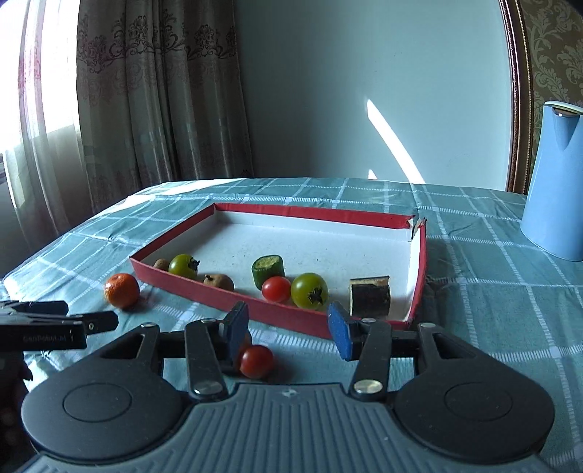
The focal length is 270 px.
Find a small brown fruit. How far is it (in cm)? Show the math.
Pixel: (221, 281)
Edge pixels: (204, 276), (233, 284)
Size in the image = sqrt((233 - 204)**2 + (284 - 276)**2) = 30 px
Physical size ~ 3.0 cm
Depth = focal length * physical size / size in the image = 270 * 3.0 / 30 = 27.0 cm
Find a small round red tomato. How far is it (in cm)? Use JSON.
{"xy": [276, 289], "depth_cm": 24.7}
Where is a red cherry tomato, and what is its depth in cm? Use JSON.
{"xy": [258, 362], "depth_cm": 17.9}
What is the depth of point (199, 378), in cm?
5.9
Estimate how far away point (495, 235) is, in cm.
32.9
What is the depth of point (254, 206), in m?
0.41
